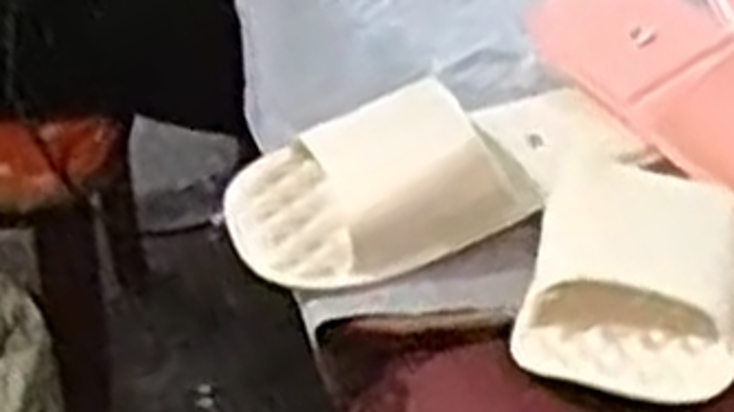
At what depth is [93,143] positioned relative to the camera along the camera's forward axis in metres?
1.230

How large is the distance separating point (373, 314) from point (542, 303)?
0.083m

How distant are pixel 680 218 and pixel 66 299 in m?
0.693

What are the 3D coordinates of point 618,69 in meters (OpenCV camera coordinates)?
(0.132, -0.072, 0.860)

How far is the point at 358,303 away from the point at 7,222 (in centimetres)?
57.4

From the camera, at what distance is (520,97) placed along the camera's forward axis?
903 millimetres

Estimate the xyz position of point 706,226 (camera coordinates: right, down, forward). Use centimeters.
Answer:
(15.8, 1.0, 76.4)

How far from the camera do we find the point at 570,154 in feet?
2.634

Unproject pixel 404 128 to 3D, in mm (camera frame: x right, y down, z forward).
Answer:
(18, -38, 807)

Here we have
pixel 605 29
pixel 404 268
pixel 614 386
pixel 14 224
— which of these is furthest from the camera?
pixel 14 224

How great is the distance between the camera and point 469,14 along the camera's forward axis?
0.958 meters

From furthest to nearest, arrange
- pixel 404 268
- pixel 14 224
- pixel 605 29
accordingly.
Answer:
1. pixel 14 224
2. pixel 605 29
3. pixel 404 268

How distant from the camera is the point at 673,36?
0.854 m

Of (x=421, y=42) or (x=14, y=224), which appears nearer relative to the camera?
(x=421, y=42)

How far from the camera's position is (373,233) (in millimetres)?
771

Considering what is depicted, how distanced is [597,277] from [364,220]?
0.366ft

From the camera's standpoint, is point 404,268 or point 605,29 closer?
point 404,268

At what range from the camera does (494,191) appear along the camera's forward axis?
0.784m

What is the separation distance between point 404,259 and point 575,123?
0.128 meters

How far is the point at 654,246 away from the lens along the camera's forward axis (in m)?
0.756

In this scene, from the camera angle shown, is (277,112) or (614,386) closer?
(614,386)

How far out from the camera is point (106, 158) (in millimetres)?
1241

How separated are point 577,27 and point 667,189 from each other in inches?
6.11
